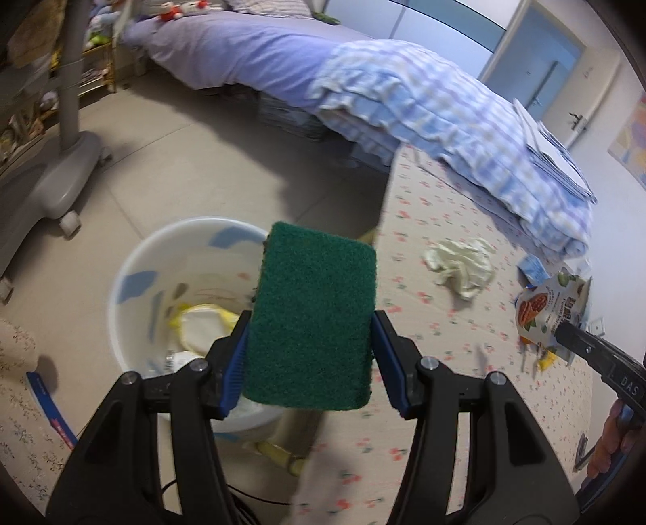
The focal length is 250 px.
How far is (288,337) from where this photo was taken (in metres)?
0.10

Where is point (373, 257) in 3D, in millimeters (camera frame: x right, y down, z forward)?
(32, 1, 128)

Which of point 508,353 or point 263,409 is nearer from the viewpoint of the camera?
point 263,409

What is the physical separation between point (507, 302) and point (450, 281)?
133mm

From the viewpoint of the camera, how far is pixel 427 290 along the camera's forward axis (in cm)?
24.6

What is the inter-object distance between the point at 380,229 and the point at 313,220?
41.5 centimetres

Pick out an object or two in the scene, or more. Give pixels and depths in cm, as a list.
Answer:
- white trash bin (133, 283): 17.9 cm
- crumpled white tissue (460, 267): 24.4 cm

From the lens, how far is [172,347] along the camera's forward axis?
0.26 meters

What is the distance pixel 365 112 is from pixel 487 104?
0.27 meters

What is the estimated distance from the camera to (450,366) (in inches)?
8.05

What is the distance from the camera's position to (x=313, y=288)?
4.44 inches

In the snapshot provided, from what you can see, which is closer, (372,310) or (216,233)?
(372,310)

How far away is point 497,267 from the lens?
31.4 cm

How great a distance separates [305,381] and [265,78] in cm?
72.2

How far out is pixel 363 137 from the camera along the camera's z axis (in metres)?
0.53

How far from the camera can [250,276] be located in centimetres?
29.4

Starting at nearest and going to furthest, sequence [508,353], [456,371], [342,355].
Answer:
[342,355] → [456,371] → [508,353]

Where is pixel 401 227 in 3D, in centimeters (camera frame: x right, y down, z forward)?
(10.5, -3.2, 28.4)
